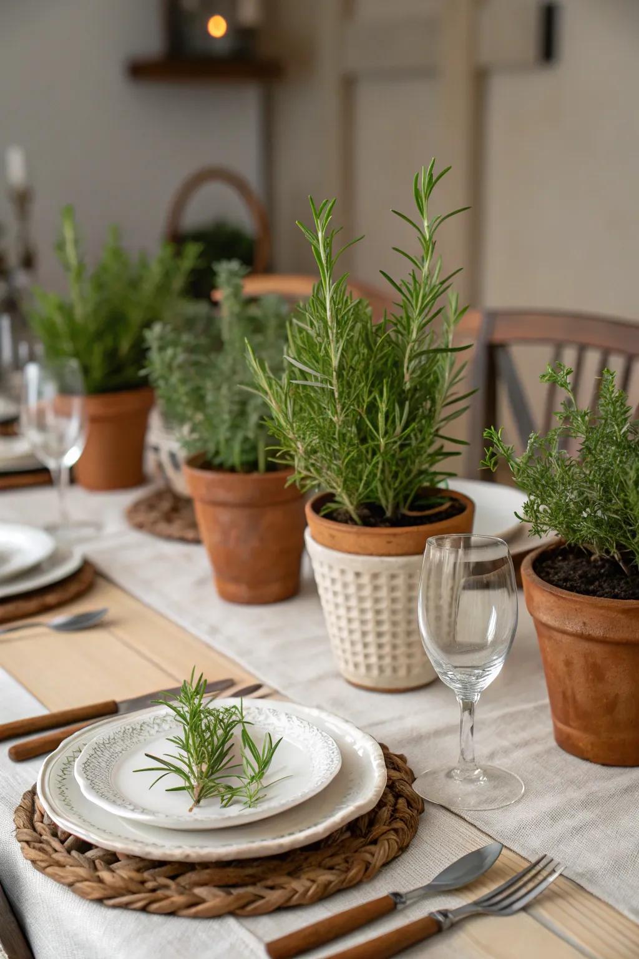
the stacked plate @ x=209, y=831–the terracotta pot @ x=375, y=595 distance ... 0.34 meters.
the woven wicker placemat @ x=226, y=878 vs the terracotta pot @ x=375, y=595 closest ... The woven wicker placemat.
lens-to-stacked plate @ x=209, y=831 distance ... 1.23 meters.
